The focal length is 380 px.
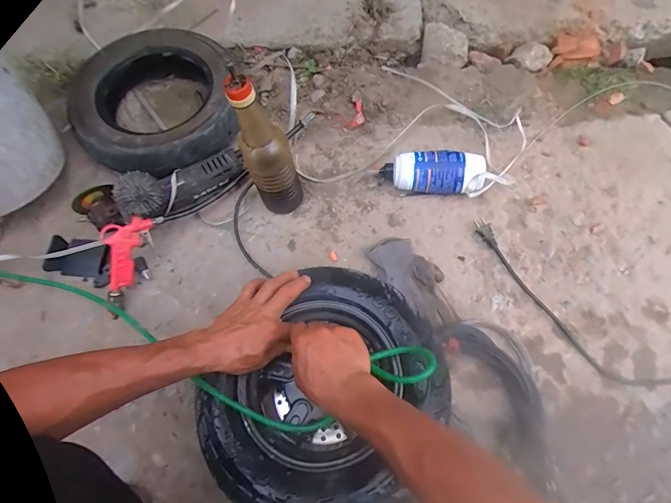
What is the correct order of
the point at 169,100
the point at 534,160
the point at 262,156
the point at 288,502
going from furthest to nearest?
the point at 169,100
the point at 534,160
the point at 262,156
the point at 288,502

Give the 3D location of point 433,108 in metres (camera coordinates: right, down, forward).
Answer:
(0.200, -0.291, 0.768)

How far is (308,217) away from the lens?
2.320 feet

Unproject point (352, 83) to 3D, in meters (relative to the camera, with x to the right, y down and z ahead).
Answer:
(0.036, -0.355, 0.795)

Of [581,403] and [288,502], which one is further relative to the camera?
[581,403]

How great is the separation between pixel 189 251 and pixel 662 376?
0.812m

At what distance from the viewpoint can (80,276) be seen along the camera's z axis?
69.2 cm

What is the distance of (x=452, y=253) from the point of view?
0.670 metres

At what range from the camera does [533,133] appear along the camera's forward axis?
2.440 ft

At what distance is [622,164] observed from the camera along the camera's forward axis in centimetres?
71.9

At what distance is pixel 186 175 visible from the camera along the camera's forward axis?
2.230ft

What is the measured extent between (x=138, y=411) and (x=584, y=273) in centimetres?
78.1

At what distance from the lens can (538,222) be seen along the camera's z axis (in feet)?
2.265

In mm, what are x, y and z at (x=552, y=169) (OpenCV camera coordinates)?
(414, -157, 719)

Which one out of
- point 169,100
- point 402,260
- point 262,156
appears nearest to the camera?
point 262,156

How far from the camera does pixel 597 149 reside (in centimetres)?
73.1

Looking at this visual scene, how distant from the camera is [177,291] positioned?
0.675 meters

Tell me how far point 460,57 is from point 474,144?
23.0 cm

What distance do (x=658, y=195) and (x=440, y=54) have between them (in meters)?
0.511

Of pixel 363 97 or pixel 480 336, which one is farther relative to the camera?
pixel 363 97

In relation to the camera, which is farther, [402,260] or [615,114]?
[615,114]

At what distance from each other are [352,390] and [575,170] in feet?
2.032

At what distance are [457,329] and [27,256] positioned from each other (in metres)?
0.757
